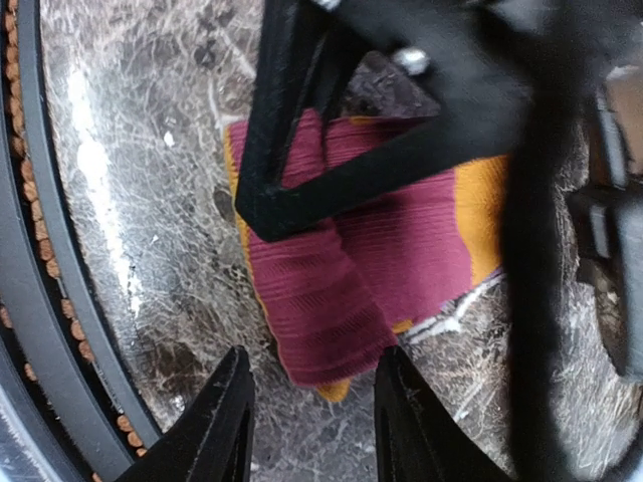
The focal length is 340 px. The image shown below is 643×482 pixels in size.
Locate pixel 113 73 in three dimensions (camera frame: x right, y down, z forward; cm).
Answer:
(-7.1, -6.0, 9.9)

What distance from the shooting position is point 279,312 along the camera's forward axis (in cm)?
10.2

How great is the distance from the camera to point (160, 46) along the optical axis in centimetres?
10.3

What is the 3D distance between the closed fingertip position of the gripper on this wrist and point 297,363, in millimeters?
26

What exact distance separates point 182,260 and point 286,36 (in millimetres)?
79

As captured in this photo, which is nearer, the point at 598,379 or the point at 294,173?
the point at 294,173

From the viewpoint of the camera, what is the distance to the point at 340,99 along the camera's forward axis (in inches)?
3.85

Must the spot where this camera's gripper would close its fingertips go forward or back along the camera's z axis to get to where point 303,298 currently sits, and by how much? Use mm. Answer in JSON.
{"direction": "forward", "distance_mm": 20}

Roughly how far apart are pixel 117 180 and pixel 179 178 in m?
0.022

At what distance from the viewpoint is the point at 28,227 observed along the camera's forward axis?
95 mm

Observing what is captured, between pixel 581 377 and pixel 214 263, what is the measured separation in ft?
0.918

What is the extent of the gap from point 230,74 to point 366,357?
0.353 ft

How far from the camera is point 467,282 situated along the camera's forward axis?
0.134m

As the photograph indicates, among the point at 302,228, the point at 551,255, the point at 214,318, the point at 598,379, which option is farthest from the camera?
the point at 598,379

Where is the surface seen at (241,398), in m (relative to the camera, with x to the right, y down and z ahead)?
(-0.016, 0.035, 0.072)

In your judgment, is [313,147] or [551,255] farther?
[551,255]

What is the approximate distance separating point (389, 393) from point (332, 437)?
83 millimetres

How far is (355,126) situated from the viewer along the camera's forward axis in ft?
0.333

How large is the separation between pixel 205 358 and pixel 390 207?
0.085 meters

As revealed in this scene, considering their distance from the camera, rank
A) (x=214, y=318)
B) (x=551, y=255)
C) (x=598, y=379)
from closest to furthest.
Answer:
(x=214, y=318)
(x=551, y=255)
(x=598, y=379)

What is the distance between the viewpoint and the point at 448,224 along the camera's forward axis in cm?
12.3

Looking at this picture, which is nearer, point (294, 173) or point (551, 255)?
point (294, 173)

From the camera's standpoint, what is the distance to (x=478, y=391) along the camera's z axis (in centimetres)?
16.0

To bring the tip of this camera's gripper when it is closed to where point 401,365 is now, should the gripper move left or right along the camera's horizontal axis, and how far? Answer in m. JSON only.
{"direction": "right", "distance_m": 0.018}

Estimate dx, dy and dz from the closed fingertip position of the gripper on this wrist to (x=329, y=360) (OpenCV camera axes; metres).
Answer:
(0.004, 0.007, 0.023)

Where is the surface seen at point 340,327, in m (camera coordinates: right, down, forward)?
(0.009, 0.026, 0.103)

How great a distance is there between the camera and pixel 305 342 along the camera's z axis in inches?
4.03
